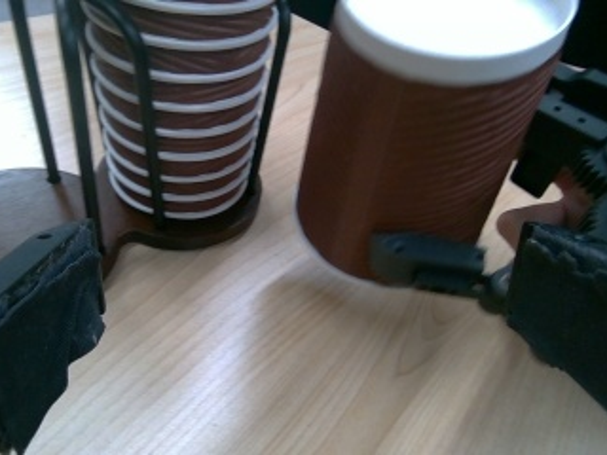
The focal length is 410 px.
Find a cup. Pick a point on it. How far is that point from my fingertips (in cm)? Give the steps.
Where the fingertips would meet: pixel (296, 255), depth ~ 11.4 cm
Cup: pixel (439, 67), depth ~ 12.1 cm
Ahead = object depth - fingertip depth = 12.1 - 11.4 = 0.7 cm
Right of the fingertips ~ 4.3 cm
Down from the fingertips ~ -5.5 cm
Distance = sqrt(ahead**2 + right**2 + down**2) = sqrt(0.7**2 + 4.3**2 + (-5.5)**2) = 7.0 cm
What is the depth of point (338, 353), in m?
0.213
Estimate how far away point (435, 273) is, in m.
0.150
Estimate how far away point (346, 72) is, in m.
0.139
